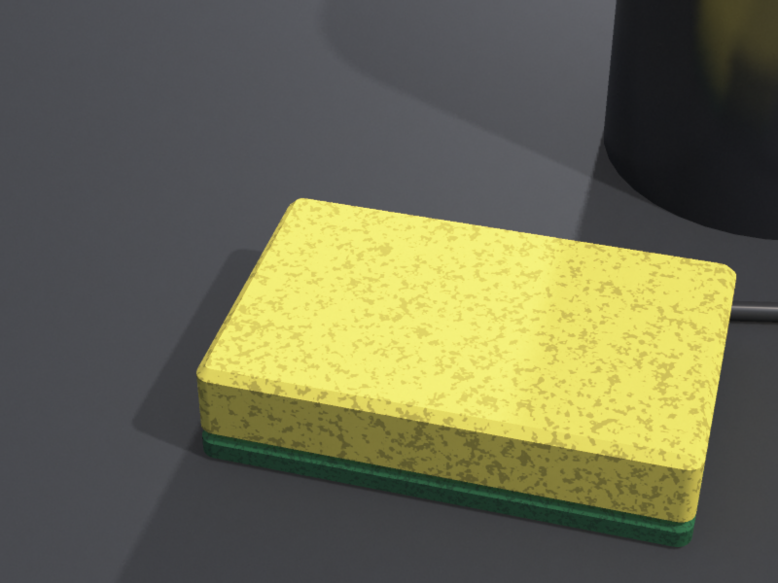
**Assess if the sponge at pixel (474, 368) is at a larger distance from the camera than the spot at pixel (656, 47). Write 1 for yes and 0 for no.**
0

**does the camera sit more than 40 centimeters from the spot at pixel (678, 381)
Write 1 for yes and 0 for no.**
0

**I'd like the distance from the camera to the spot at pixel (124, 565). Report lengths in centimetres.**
32.4

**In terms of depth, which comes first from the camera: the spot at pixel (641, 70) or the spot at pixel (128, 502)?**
spot at pixel (128, 502)

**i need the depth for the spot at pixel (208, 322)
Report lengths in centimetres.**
38.5

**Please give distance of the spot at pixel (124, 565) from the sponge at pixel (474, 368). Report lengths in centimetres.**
8.0

